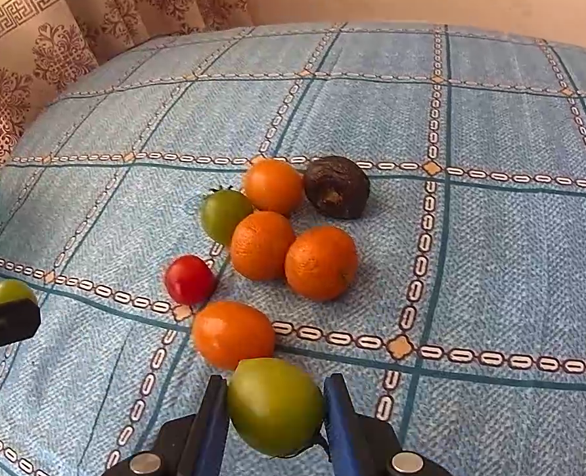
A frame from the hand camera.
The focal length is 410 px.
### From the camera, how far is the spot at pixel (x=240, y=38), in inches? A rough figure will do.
Around 19in

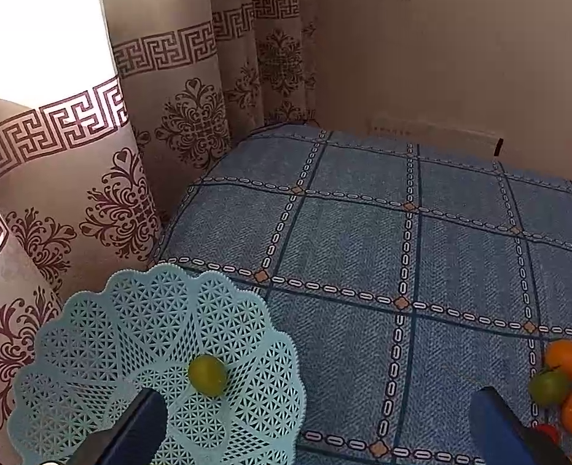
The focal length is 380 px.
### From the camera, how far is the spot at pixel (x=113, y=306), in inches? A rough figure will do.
Around 11in

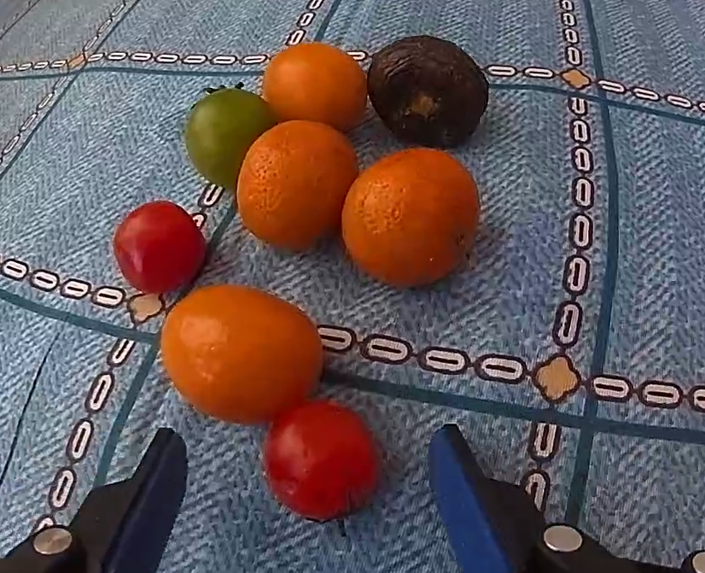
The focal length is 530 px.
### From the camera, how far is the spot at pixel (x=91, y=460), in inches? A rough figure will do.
Around 5in

